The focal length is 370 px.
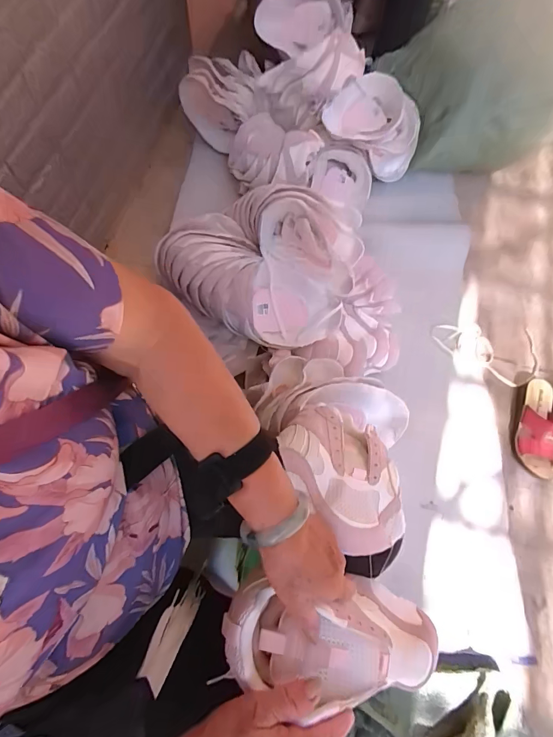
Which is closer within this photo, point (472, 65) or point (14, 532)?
point (14, 532)

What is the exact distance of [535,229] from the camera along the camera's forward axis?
3.720ft

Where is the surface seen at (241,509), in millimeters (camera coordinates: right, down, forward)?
(-30, 117, 297)

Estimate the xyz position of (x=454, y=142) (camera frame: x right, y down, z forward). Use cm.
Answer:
(45.8, -58.8, 105.1)

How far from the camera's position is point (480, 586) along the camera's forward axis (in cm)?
78.0

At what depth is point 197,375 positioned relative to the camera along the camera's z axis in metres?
0.282

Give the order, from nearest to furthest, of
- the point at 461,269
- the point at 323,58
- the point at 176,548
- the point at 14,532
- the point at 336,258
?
the point at 14,532
the point at 176,548
the point at 336,258
the point at 323,58
the point at 461,269

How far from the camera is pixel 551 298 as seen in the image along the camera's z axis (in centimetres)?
104.8

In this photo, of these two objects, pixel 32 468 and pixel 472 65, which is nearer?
pixel 32 468

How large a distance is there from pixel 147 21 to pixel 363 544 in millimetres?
1114

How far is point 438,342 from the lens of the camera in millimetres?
970

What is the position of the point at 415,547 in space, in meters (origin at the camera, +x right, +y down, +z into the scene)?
(0.275, 0.365, 0.755)

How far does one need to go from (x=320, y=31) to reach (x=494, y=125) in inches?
18.93

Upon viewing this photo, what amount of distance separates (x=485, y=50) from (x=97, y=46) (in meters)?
0.814

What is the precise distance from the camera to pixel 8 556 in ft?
0.632

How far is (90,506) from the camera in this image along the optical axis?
0.781 feet

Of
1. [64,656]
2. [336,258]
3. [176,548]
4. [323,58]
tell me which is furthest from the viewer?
[323,58]

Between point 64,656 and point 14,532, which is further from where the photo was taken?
point 64,656

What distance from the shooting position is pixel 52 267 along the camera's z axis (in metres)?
0.202

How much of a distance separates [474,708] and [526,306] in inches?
35.21

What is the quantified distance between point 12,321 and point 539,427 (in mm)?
973

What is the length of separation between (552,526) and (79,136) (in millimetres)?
1293

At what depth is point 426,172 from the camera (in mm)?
1127
